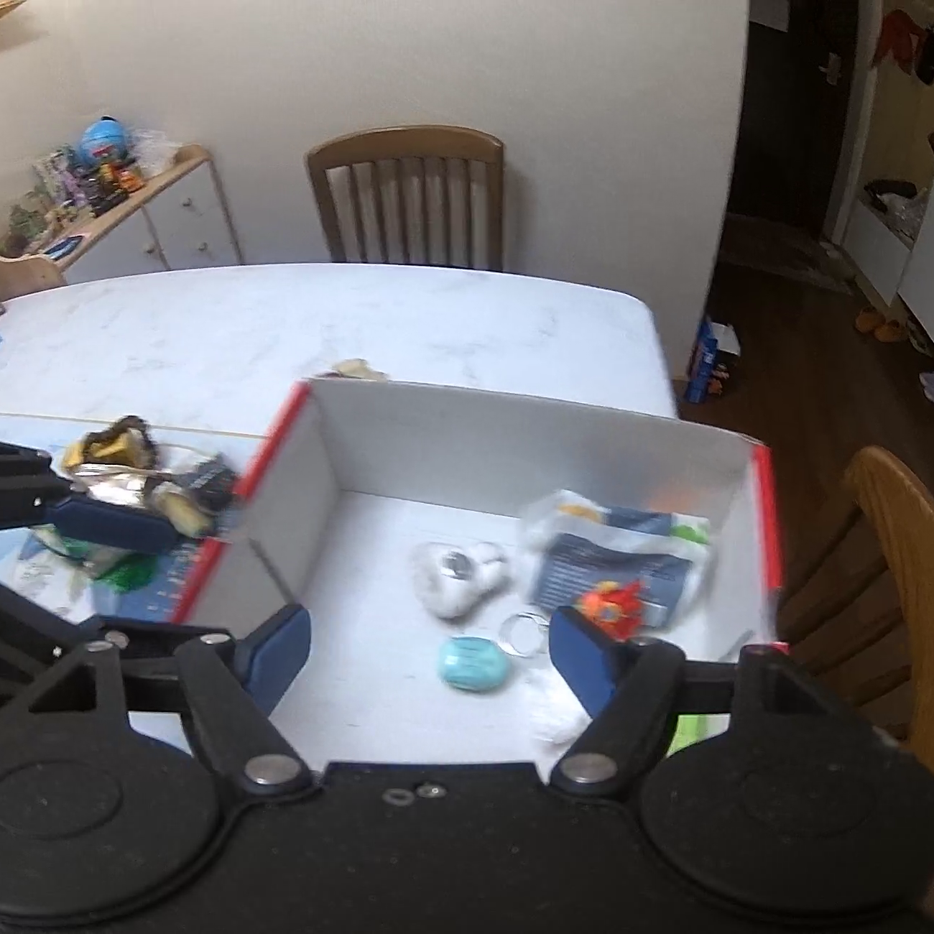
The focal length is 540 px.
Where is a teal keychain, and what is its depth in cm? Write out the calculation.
Position in the image: (470, 665)
Edges: (438, 660), (513, 670)
Span in the image = sqrt((513 - 438)^2 + (670 - 660)^2) = 76 px
Actual span ≈ 4.4 cm
Depth = focal length * actual span / span in the image = 540 * 4.4 / 76 = 31.3 cm
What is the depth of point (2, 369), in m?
0.615
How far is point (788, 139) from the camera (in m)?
1.782
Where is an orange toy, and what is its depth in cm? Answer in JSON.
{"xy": [613, 607], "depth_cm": 29.0}
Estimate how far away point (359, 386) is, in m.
0.315
